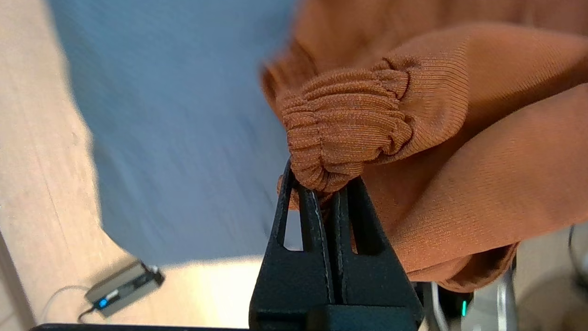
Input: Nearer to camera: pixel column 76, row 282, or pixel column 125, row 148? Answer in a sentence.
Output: Pixel column 125, row 148 is in front.
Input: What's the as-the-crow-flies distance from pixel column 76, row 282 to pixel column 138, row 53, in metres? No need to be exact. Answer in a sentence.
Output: It's about 1.05m.
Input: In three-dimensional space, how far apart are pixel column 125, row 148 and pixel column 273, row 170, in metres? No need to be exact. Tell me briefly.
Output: Roughly 0.15m in a straight line.
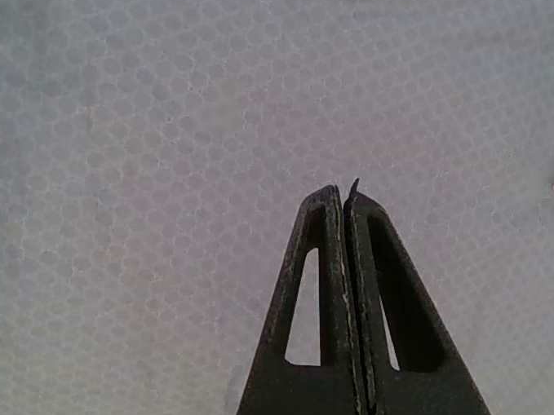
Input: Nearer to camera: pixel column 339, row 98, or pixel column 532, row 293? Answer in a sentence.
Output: Pixel column 339, row 98 is in front.
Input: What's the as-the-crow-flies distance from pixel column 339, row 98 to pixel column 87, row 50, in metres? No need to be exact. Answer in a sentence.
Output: It's about 0.11m.
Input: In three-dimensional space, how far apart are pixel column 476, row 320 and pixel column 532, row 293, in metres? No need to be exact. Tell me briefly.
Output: Roughly 0.04m in a straight line.
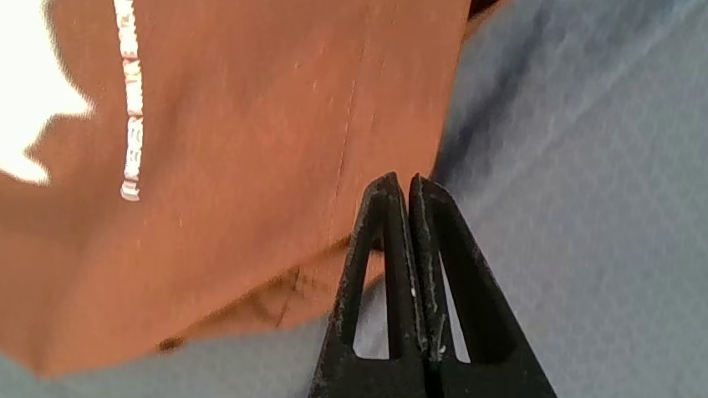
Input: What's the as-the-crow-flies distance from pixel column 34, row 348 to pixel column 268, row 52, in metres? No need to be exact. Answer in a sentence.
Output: It's about 0.16m.
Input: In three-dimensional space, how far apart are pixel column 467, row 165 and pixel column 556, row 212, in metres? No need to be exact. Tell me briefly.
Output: Roughly 0.04m in a straight line.
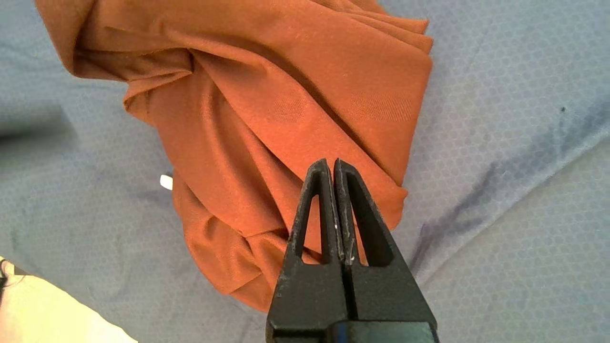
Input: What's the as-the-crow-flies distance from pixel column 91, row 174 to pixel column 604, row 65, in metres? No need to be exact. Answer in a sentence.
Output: It's about 0.46m.
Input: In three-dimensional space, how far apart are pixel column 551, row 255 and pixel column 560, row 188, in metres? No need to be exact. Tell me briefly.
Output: Roughly 0.05m in a straight line.
